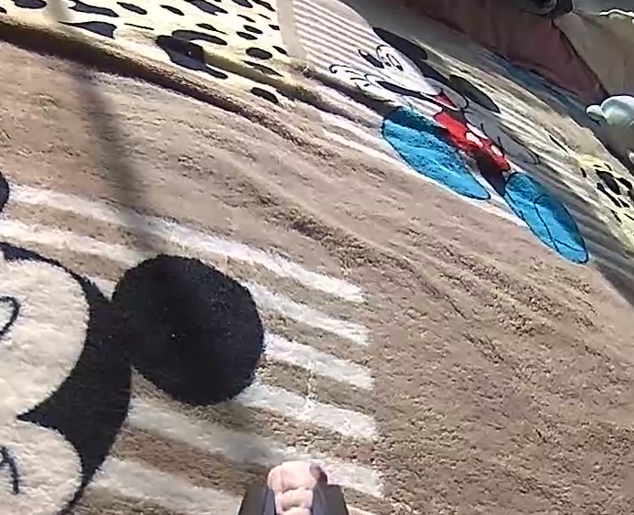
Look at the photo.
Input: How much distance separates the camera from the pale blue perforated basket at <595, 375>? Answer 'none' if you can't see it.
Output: none
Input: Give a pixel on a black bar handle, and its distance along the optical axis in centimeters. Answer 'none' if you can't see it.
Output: none
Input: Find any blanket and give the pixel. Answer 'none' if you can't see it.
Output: <381, 321>
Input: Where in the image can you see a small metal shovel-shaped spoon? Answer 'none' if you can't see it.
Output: none
